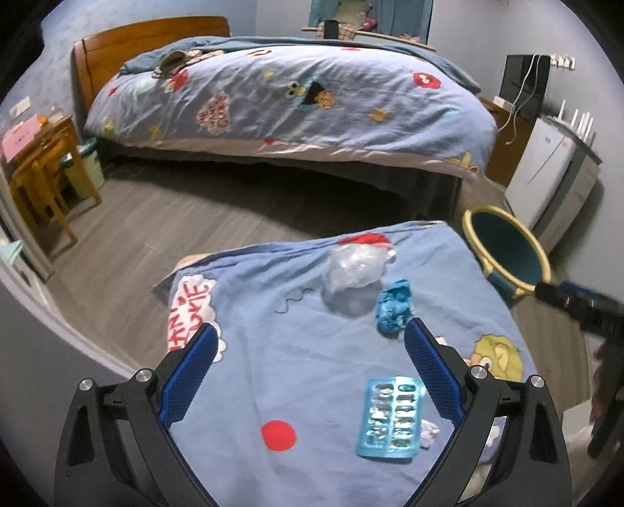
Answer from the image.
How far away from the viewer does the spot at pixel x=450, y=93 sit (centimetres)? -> Maybe 41.0 cm.
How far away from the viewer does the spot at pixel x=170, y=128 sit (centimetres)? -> Maybe 72.3 cm.
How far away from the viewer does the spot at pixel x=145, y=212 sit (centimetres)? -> Maybe 77.4 cm.
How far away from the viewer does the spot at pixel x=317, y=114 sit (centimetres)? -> Maybe 56.2 cm.
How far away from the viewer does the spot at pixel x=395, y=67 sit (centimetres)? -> Maybe 45.4 cm.
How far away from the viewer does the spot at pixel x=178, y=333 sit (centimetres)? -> Maybe 26.0 cm.
